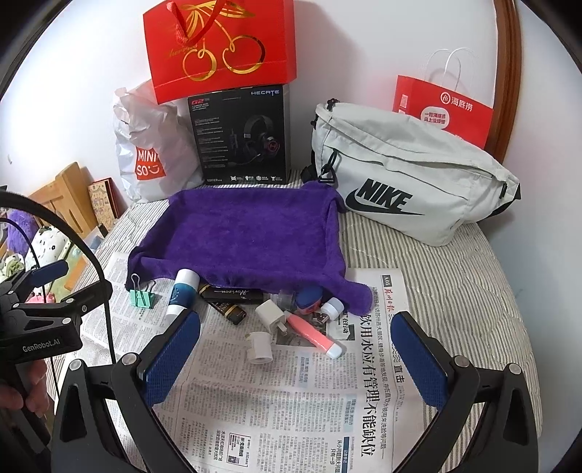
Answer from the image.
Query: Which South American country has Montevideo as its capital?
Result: Uruguay
Query: the depth at the white charger plug near (x=271, y=317), in cm?
Result: approx. 25.3 cm
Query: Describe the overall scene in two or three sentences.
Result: A table with a striped covering stands against a white wall, with newspaper spread over its front part and a purple cloth lying near the middle. Small items such as a green clip, a pink stick and some white pieces are scattered in front of the cloth. Behind it are shopping bags, a black headset box and a pale Nike bag.
Query: Depth of the purple towel-lined tray near (x=251, y=233) from the viewer, in cm?
Result: approx. 38.7 cm
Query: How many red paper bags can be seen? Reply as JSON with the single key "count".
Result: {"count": 2}
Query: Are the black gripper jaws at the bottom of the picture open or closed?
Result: Open
Query: Depth of the green binder clip near (x=140, y=297) from the viewer, in cm?
Result: approx. 27.7 cm
Query: depth check: the spot at pixel (x=195, y=159) beyond the white cap near (x=259, y=348)? True or false?
Result: true
